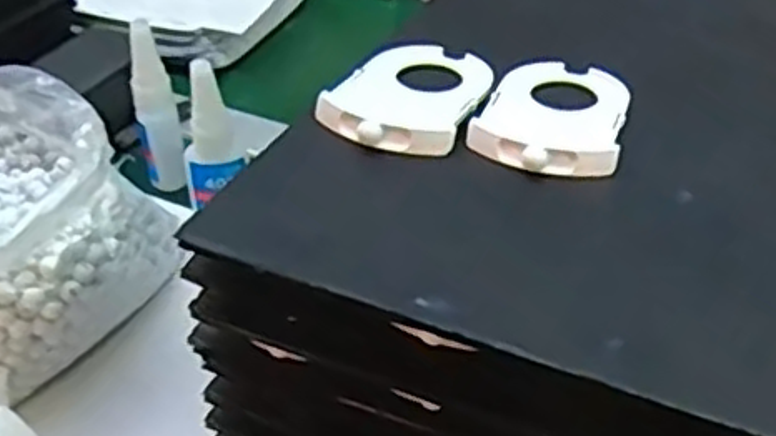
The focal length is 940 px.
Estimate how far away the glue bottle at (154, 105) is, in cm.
57.3
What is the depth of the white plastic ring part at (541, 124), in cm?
38.7
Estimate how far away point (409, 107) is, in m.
0.39
